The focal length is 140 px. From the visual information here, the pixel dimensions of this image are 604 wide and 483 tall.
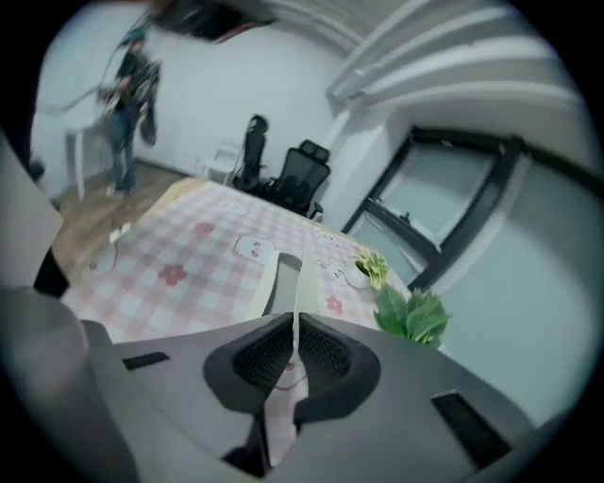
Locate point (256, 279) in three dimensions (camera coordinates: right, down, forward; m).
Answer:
(-0.069, 0.059, 0.209)

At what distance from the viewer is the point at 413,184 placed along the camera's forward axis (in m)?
0.90

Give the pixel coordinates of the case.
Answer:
(280,282)

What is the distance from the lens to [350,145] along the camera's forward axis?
4.443ft

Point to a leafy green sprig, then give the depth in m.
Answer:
[411,317], 0.185 m

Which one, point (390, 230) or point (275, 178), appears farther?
point (275, 178)

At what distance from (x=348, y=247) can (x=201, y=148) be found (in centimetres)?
247.9

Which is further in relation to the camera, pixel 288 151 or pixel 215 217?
pixel 288 151

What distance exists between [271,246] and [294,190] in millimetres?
1330

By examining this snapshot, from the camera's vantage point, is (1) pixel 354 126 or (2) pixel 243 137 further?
(2) pixel 243 137

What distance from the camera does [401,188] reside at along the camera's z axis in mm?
1010

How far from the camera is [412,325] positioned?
0.18m

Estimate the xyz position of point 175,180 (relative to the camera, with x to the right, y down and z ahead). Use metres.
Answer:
(-1.820, -0.886, 1.563)

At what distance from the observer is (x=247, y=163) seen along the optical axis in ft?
4.37

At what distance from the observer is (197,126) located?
1468 mm

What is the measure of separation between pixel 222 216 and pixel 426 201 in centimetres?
117.2

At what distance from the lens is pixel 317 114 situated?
1551 millimetres

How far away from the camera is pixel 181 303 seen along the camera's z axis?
12.9 centimetres

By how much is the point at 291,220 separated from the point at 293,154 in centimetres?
124.9
